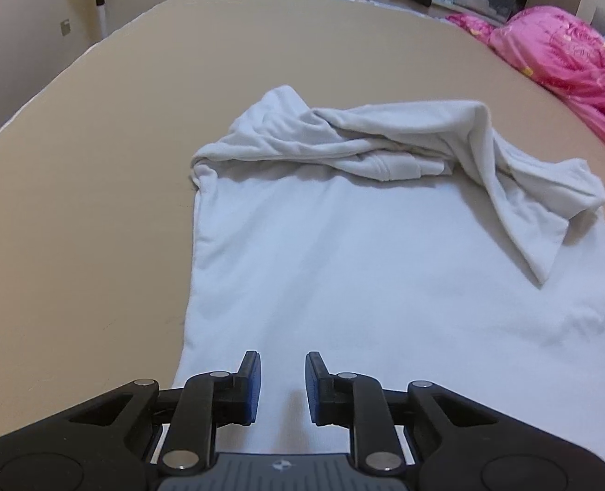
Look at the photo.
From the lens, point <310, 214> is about 275 millimeters away.
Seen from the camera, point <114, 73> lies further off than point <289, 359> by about 261 millimeters.
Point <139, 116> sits 361 millimeters from the camera.
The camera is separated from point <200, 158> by 299 millimeters.
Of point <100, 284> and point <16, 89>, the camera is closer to point <100, 284>.
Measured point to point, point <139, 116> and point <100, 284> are 242 millimeters apart.
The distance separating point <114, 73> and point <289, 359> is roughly 531 millimeters.
